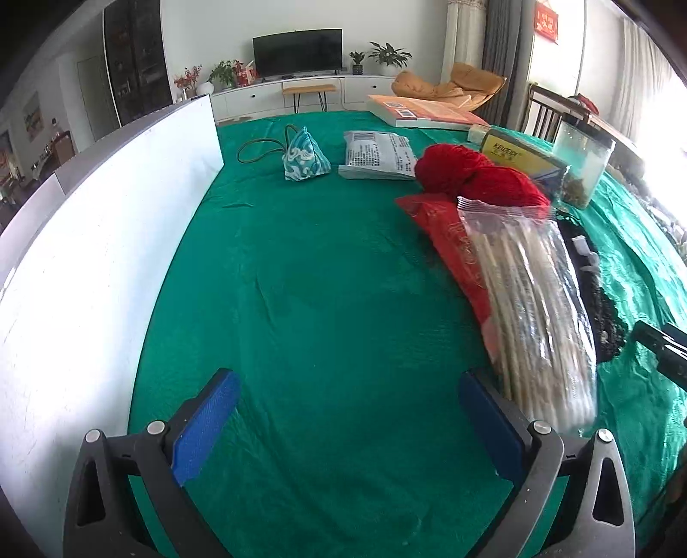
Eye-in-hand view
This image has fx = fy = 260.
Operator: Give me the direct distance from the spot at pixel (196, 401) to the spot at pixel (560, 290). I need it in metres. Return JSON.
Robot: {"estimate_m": 0.175}
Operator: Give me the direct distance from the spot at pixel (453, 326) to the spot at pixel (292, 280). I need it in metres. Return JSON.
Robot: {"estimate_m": 0.099}
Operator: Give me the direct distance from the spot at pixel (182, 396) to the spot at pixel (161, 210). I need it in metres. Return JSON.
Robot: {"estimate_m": 0.136}
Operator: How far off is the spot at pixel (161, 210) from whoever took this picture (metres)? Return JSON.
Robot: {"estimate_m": 0.155}
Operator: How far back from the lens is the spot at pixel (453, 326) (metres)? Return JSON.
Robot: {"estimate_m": 0.140}
